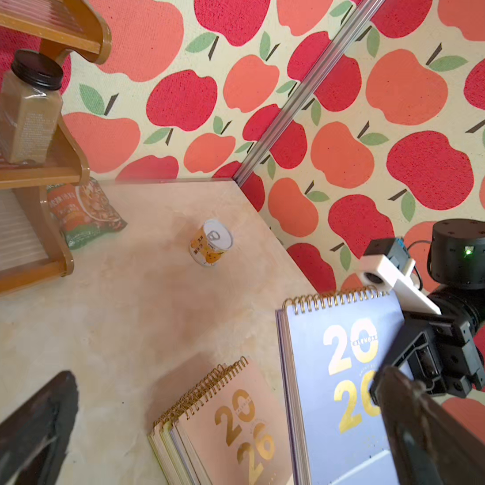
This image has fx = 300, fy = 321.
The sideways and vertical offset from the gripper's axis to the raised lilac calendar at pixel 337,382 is 10 cm to the right and 15 cm down.
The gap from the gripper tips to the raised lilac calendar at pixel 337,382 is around 20 cm.
